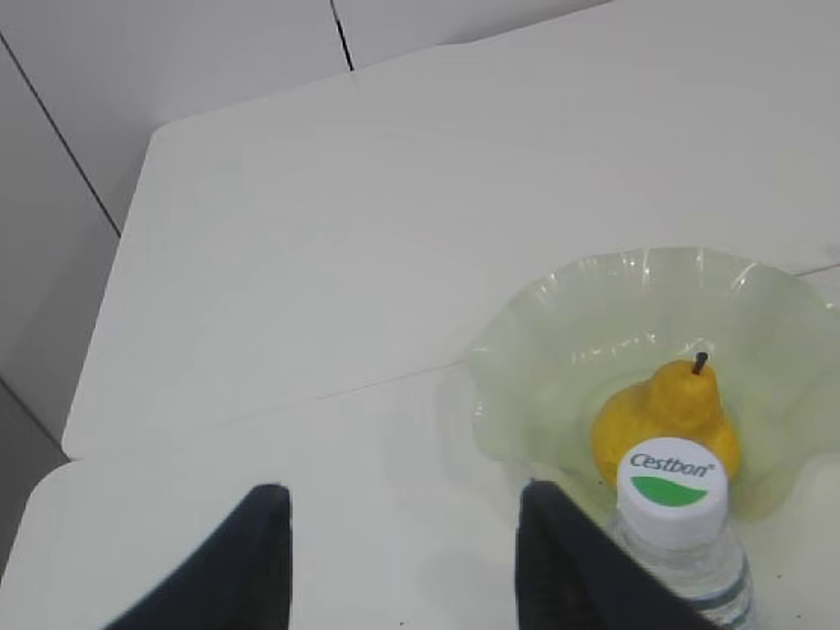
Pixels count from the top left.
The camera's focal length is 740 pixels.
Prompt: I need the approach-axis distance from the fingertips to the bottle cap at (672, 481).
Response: Looks like 9.6 centimeters.

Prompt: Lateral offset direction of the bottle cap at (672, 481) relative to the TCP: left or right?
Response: Should be right.

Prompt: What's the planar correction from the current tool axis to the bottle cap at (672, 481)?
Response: It's 8.3 centimeters to the right and 4.9 centimeters down.

